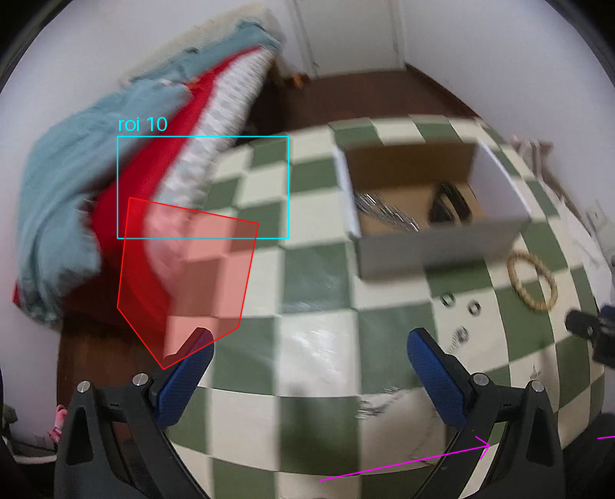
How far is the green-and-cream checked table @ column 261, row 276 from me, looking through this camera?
25.6 cm.
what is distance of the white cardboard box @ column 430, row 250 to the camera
18.8 cm.
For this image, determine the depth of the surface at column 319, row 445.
15.9 cm.
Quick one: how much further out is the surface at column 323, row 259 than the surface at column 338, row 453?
9.8 cm.
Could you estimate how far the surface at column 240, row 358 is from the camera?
21.4 cm.
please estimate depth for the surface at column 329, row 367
19.4 cm.
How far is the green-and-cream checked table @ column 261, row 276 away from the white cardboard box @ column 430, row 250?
17.4 cm.
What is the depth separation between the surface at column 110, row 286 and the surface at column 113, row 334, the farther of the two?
43.6 cm.
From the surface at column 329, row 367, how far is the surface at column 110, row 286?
49.4 cm.
